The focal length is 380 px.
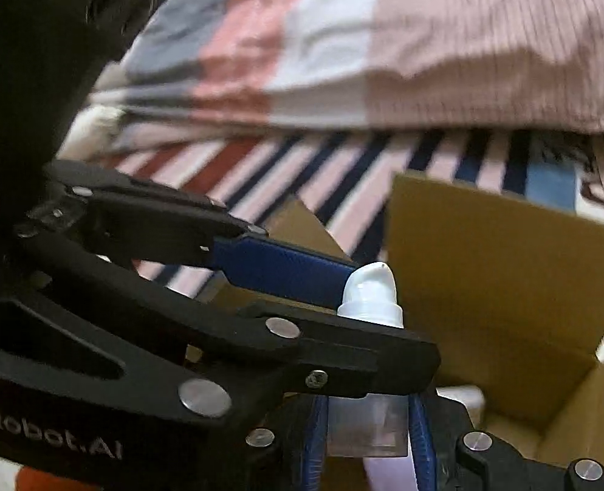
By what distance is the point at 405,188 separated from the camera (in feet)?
0.602

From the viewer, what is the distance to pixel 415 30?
43.8 cm

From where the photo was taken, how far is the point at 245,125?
611mm

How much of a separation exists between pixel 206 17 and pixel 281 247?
2.322 feet

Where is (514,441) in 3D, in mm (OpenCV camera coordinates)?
(148, 139, 207)

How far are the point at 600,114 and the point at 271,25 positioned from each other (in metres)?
0.516

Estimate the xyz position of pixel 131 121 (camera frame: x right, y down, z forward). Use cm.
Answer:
(-36.3, -25.9, 69.9)

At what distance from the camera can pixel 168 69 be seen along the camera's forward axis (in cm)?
62.6

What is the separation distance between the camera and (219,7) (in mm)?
628

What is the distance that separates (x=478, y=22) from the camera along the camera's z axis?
38.7 centimetres

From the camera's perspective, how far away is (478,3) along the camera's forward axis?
39.4 centimetres

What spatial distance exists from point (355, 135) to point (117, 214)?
0.506 meters

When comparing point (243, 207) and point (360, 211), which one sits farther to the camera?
point (243, 207)

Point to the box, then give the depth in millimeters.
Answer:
(509,249), 159 millimeters

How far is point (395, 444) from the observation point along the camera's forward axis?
0.315ft

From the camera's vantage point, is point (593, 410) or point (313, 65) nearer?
point (593, 410)

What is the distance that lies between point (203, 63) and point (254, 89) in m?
0.129

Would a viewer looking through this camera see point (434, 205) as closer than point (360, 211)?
Yes
